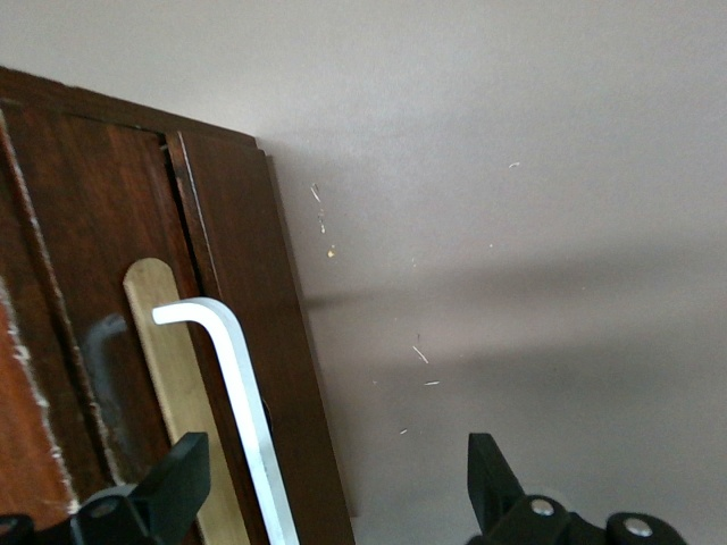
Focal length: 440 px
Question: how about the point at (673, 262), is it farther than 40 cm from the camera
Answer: No

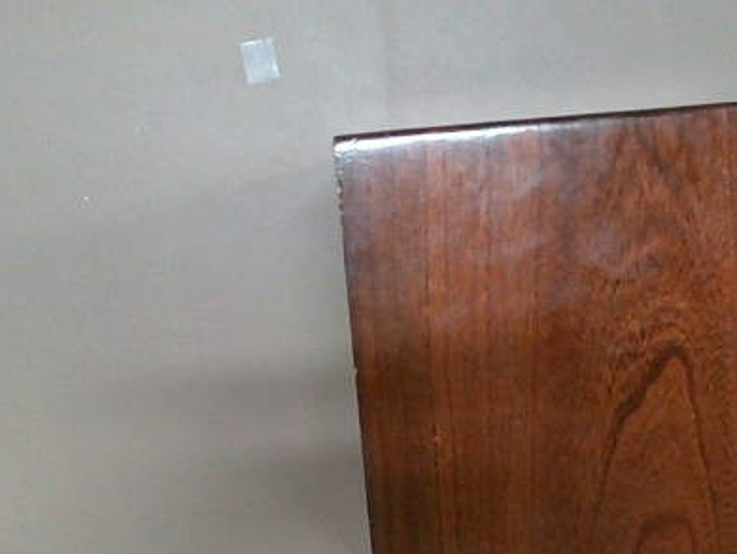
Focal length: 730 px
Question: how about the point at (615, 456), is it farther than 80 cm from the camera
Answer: No

